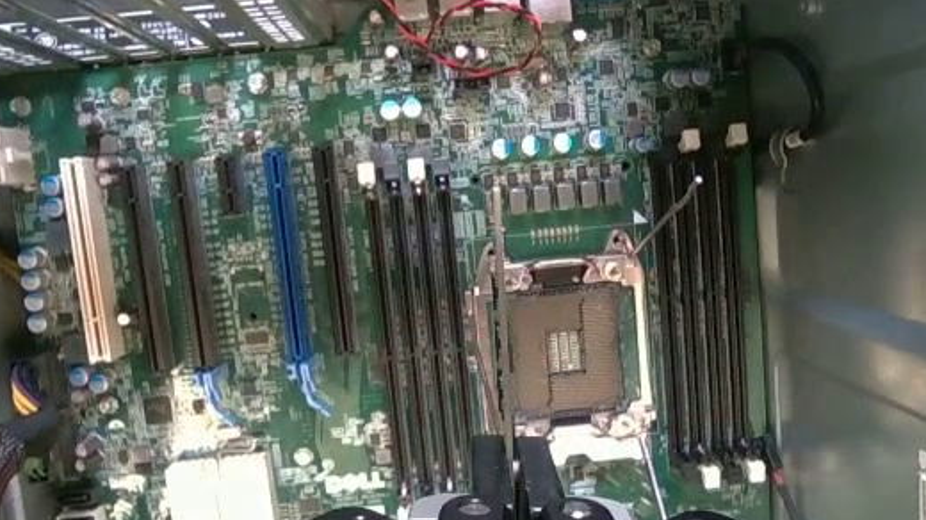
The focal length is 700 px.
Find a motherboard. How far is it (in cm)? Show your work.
Location: (319, 266)
Edges: (25, 290), (755, 242)
Apparent span = sqrt((755 - 25)^2 + (290 - 242)^2) = 732 px
Physical span ≈ 32.2 cm
Distance from the camera = focal length * physical span / apparent span = 700 * 32.2 / 732 = 30.8 cm
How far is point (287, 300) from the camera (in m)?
0.300
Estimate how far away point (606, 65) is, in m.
0.305
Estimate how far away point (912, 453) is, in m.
0.220
